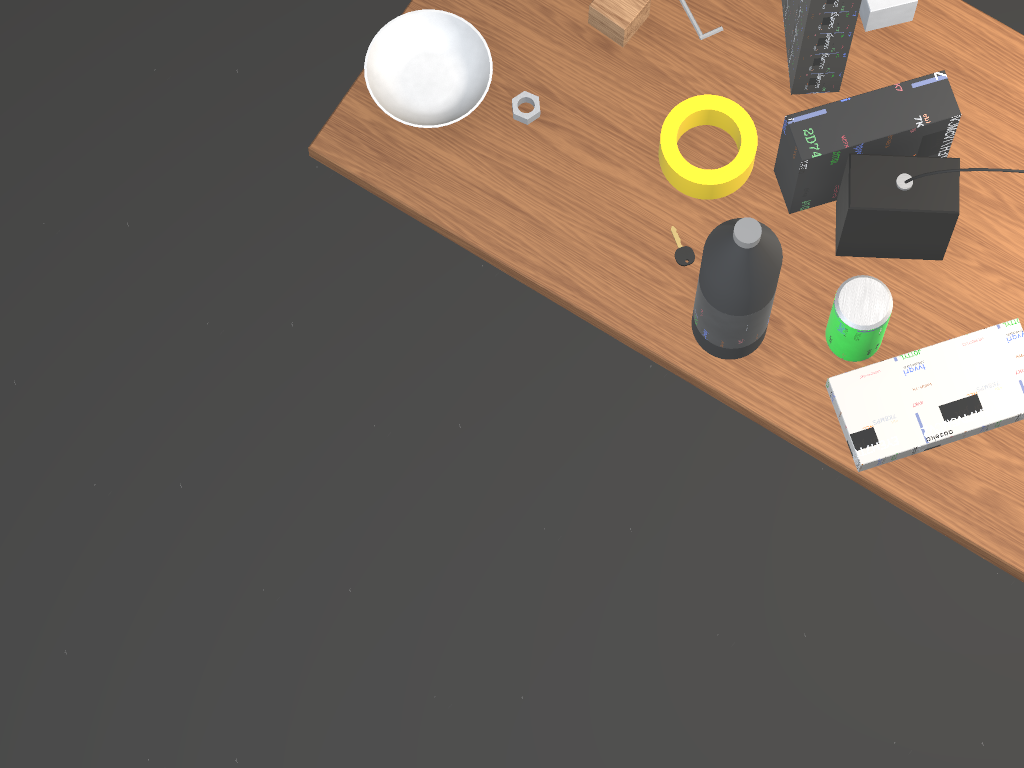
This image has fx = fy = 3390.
**Question:** Any idea how far the box near (x=931, y=395) is from the bottle near (x=736, y=288), in m?
**Answer:** About 0.32 m

**Question:** Is the separation between the key near (x=682, y=251) and the camera under 1.7 m? (Y/N)
**Answer:** N

**Question:** I need to know if the can near (x=859, y=318) is closer than 2 m to the camera. (Y/N)
**Answer:** N

**Question:** Pixel (x=67, y=418) is how far from the camera, in m?
**Answer:** About 4.59 m

**Question:** Order pixel (x=99, y=717) and pixel (x=819, y=13) by distance to the camera: which is closest?
**Answer:** Pixel (x=819, y=13)

